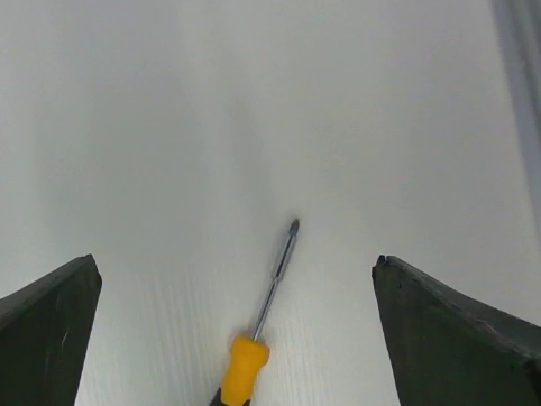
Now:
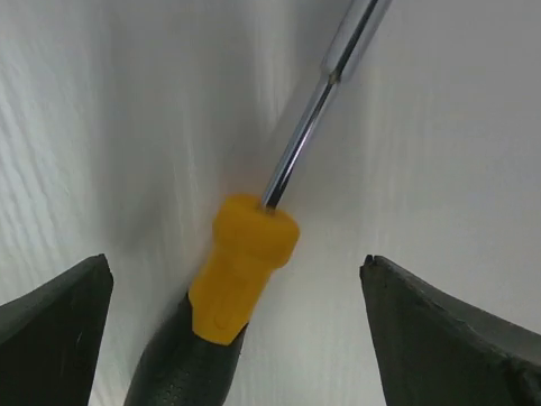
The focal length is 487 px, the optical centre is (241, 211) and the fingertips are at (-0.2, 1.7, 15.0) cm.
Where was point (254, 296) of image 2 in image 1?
[251, 380]
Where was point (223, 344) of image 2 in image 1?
out of view
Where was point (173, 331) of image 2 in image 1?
out of view
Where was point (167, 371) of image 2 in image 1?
out of view
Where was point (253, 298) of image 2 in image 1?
[251, 381]
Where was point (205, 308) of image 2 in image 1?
[226, 388]
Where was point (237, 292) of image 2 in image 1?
[241, 377]
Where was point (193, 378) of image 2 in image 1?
out of view
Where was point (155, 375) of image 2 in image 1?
out of view
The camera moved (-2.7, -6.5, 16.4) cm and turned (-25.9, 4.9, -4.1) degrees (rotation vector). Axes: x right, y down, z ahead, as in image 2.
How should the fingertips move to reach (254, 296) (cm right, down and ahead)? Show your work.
Match in image 1: (251, 380)
Lens distortion: small
With the camera's turn undone = (251, 380) rotated by (25.9, -4.9, 4.1) degrees = (205, 152)
Parallax in y = 152 − 296 = -144 px
Pixels from centre = 152 − 211 = -59 px
Depth = (focal length × move down − pixels from centre × move ahead) ÷ parallax = (487 × (-6.5) − (-59) × 16.4) ÷ (-144) = (-3165.5 − (-967.6)) ÷ (-144) = -2197.9 ÷ (-144) = 15.3 cm
Right of the camera = (x − centre x) × depth ÷ focal length = (254 − 241) × 15.3 ÷ 487 = 0.4 cm
Down from the camera = (y − centre y) × depth ÷ focal length = (296 − 211) × 15.3 ÷ 487 = 2.7 cm
From the fingertips = (right, down, depth) − fingertips = (0.4, 2.7, 15.3) − (-0.2, 1.7, 15.0) = (0.6, 1.0, 0.3) cm
Between the fingers? yes
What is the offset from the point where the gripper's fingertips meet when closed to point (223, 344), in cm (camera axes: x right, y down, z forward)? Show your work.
Match in image 1: out of view, so can't triangulate
Estimated depth ≈ 15.7 cm
Right of the camera = (x − centre x) × depth ÷ focal length = (223 − 241) × 15.7 ÷ 487 = -0.6 cm
Down from the camera = (y − centre y) × depth ÷ focal length = (344 − 211) × 15.7 ÷ 487 = 4.3 cm
From the fingertips = (right, down, depth) − fingertips = (-0.6, 4.3, 15.7) − (-0.2, 1.7, 15.0) = (-0.4, 2.6, 0.7) cm
Between the fingers? no
